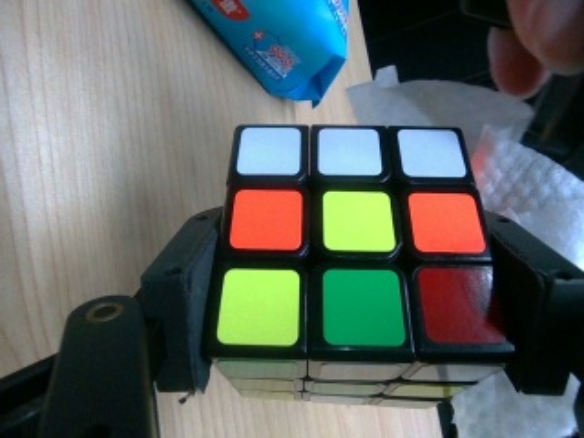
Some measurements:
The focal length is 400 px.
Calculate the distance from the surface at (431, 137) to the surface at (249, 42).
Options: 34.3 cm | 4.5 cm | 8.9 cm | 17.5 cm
17.5 cm
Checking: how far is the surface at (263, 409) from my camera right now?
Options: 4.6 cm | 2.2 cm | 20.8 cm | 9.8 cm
20.8 cm
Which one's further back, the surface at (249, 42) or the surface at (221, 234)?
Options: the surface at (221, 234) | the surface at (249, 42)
the surface at (249, 42)
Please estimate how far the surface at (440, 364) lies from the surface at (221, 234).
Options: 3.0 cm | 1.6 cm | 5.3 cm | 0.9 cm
5.3 cm
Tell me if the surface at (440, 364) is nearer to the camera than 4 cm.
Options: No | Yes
No
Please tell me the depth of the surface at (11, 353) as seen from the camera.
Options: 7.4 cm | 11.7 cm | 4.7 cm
11.7 cm
